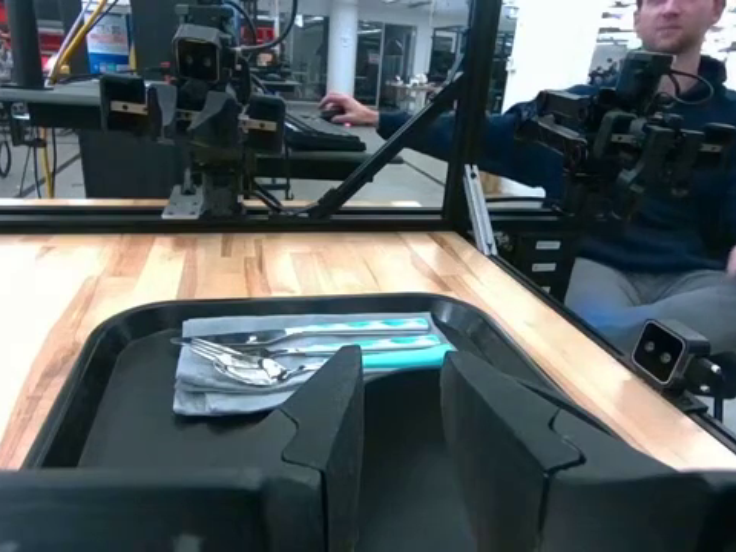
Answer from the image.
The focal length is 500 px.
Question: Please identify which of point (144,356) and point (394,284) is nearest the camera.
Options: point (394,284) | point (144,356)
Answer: point (144,356)

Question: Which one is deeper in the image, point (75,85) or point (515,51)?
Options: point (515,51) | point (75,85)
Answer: point (515,51)

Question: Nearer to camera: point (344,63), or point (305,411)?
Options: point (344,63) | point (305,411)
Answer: point (305,411)

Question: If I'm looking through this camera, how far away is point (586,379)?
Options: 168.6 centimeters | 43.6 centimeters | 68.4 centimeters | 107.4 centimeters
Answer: 43.6 centimeters

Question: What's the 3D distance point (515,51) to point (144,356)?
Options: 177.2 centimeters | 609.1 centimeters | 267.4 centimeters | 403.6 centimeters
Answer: 403.6 centimeters

